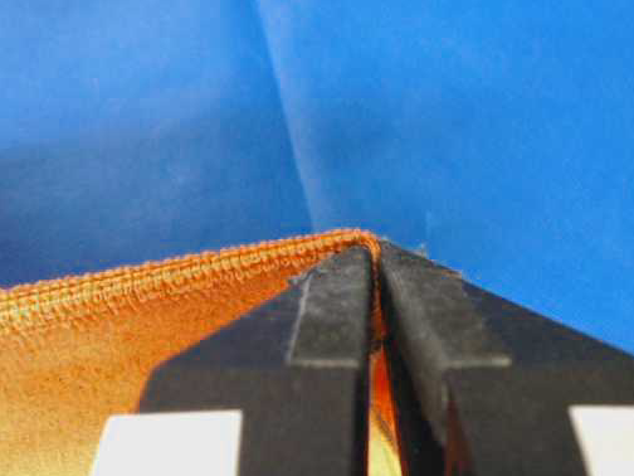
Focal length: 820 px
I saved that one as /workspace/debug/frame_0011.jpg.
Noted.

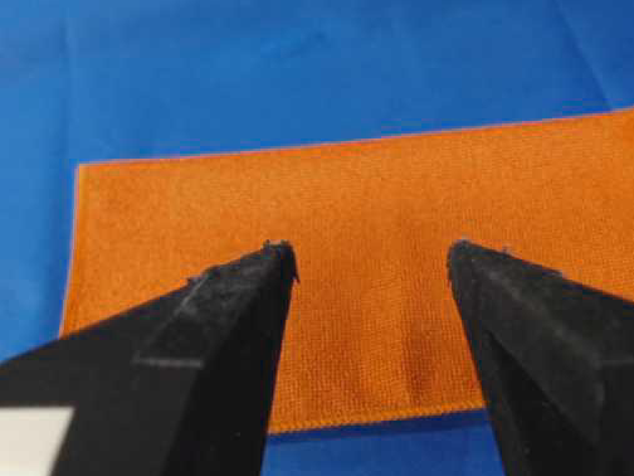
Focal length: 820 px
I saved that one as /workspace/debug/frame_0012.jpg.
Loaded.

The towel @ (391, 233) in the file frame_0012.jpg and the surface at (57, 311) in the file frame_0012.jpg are 154 mm apart.
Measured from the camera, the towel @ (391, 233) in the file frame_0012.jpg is 364 mm away.
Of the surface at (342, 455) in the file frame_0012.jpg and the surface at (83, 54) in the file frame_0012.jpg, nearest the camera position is the surface at (342, 455) in the file frame_0012.jpg.
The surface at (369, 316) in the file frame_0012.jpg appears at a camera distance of 339 mm.
